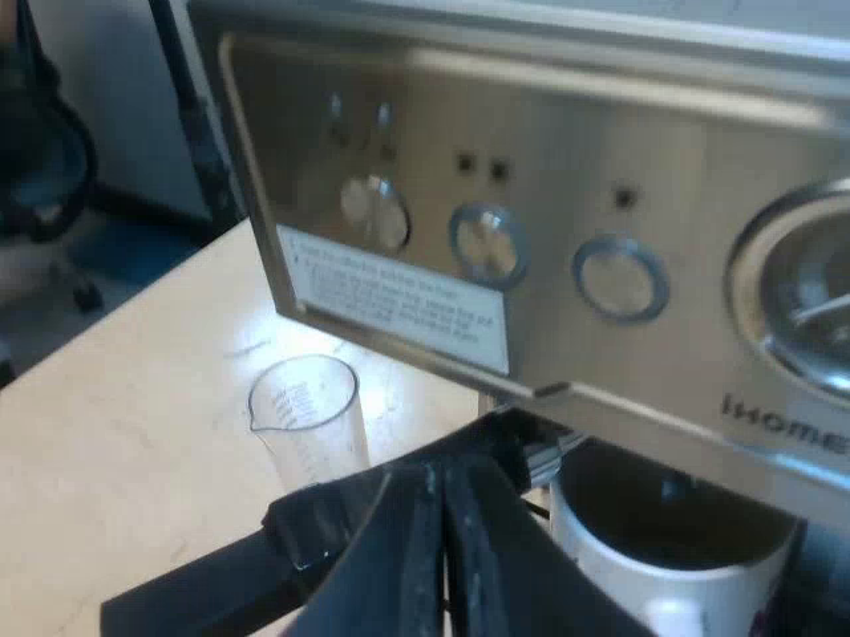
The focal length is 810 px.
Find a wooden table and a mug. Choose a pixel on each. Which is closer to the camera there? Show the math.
Wooden table: pixel (120, 438), depth: about 53.4 cm
Mug: pixel (664, 572), depth: about 25.1 cm
Comparison: 25.1 < 53.4
Closer to the camera: mug
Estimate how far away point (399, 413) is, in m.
0.525
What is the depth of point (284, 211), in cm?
21.1
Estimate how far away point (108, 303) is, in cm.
199.2
